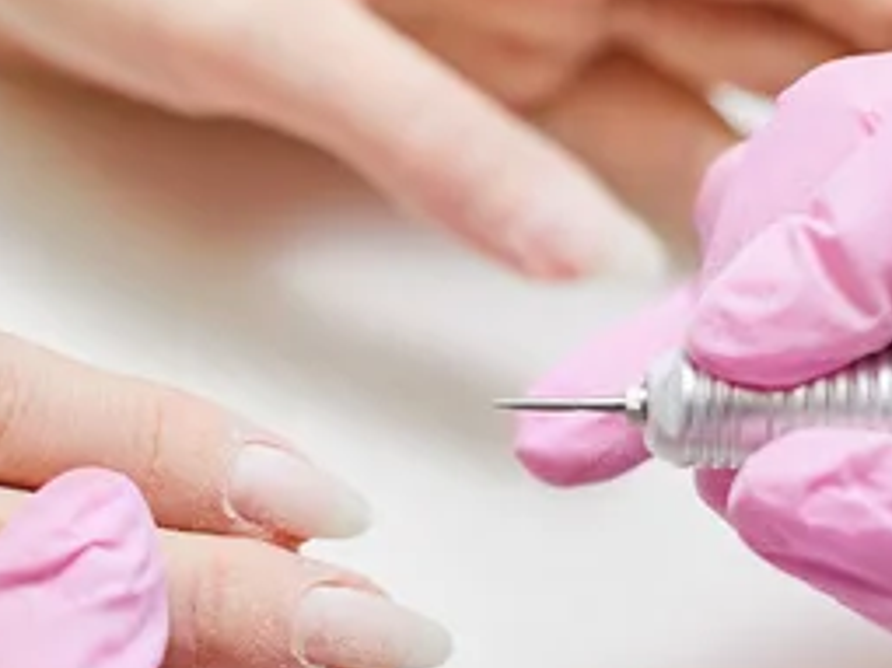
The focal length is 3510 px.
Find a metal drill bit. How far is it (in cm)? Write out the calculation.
Pixel: (571, 403)
Edges: (494, 403), (641, 403)
Span in pixels = 641 − 494 = 147 px
True span ≈ 1.7 cm
Depth = focal length × true span ÷ span in pixels = 3510 × 1.7 ÷ 147 = 40.6 cm
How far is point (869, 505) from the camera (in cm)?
38.5
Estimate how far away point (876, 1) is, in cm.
51.0
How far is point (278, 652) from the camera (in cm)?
41.5
